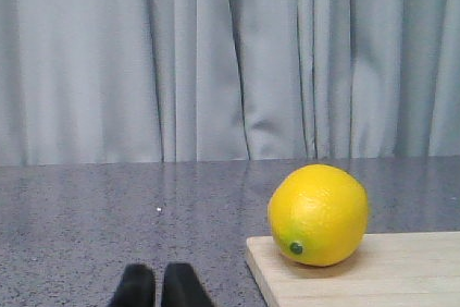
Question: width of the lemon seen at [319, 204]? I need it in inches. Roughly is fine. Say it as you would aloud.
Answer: three inches

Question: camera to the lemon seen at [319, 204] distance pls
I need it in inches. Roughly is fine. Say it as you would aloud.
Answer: fourteen inches

